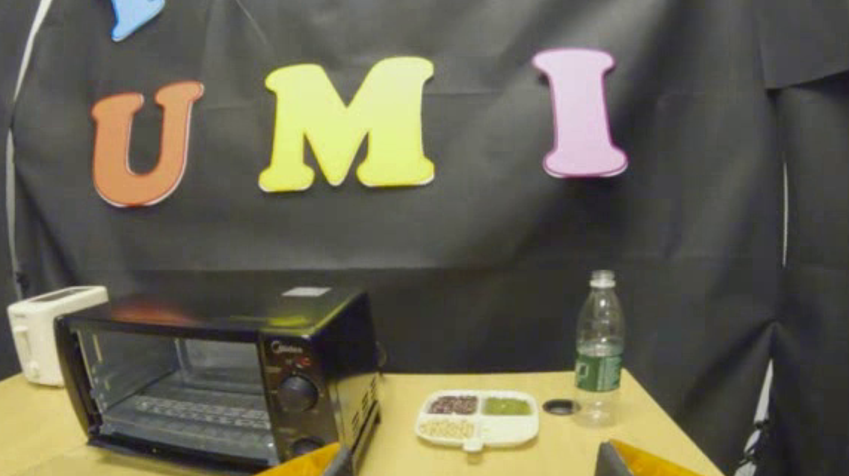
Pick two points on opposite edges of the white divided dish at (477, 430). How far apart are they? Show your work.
True size ≈ 15.5 cm
Edge pixels: (416, 421), (538, 421)
Apparent size = 538 − 416 = 122 px
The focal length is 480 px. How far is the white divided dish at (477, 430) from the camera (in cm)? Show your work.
Distance from the camera = focal length × true size / apparent size = 480 × 15.5 / 122 = 61.0 cm
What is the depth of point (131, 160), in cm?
83.7
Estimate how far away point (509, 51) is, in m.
0.865
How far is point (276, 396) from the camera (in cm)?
39.6
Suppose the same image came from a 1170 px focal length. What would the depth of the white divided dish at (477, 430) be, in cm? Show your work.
Distance from the camera = focal length × true size / apparent size = 1170 × 15.5 / 122 = 148.6 cm
